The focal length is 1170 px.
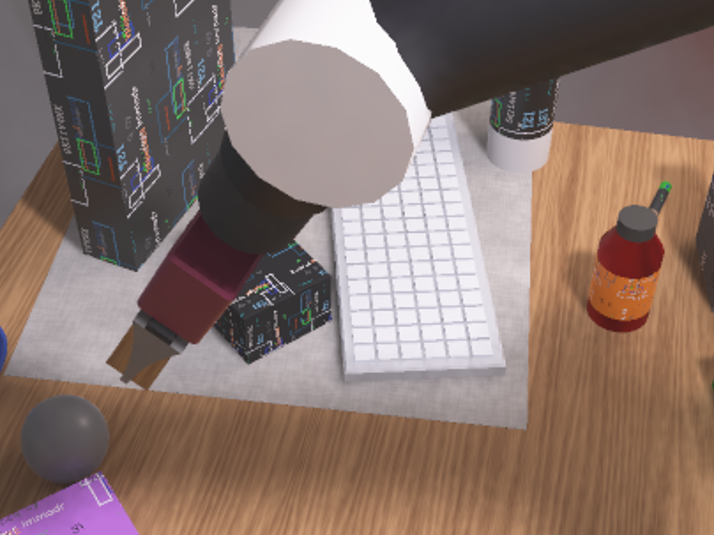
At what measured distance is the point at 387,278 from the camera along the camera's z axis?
3.365ft

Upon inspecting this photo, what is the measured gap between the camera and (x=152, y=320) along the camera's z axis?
0.550 metres

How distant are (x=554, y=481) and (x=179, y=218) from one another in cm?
42.9

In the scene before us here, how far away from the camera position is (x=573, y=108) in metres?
2.803

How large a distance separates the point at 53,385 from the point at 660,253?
503mm

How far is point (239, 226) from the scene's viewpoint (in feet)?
1.654

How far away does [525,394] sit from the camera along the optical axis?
3.125 ft

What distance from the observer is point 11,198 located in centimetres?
257.3

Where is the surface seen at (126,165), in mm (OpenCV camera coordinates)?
(-195, -87, 977)

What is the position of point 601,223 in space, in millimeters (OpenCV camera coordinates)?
(223, -41, 1100)

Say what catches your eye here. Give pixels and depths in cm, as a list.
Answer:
- box [136, 50]: 93.9 cm
- keyboard [416, 276]: 102.7 cm
- bottle [626, 271]: 95.3 cm

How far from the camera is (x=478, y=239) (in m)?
1.064

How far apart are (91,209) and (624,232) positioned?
17.72 inches

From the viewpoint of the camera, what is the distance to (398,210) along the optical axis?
1086mm
